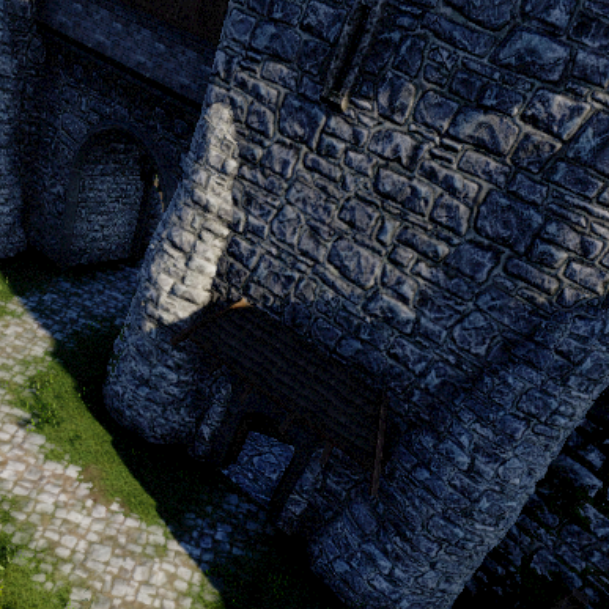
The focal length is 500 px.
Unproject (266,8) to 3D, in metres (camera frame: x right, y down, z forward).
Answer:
(-0.83, -5.90, 11.11)

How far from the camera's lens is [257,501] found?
13.9 m

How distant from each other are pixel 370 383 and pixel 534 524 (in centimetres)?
547

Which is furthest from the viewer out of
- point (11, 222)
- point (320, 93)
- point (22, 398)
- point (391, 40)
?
point (11, 222)

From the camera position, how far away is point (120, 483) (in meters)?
12.6

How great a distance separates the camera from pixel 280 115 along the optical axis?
1138 cm

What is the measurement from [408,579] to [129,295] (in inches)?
624

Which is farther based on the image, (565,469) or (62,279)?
(62,279)

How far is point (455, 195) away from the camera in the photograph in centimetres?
998

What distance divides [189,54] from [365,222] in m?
8.54

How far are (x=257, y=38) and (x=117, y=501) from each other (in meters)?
11.2

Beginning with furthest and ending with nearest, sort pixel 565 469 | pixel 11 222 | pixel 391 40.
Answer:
1. pixel 11 222
2. pixel 565 469
3. pixel 391 40

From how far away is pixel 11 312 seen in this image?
17.2m

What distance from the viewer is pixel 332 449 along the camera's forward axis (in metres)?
12.3

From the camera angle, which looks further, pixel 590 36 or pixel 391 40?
pixel 391 40

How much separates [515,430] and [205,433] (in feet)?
27.2

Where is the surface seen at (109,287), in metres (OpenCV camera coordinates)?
(-8.40, -0.63, 21.27)

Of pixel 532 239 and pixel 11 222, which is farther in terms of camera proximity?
pixel 11 222

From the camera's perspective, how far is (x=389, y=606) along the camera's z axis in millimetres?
11078

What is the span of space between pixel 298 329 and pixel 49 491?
7.35 meters

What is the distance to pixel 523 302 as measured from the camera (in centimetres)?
972

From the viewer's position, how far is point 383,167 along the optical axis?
10530 mm

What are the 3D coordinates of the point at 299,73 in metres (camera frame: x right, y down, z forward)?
(-0.15, -4.61, 11.01)
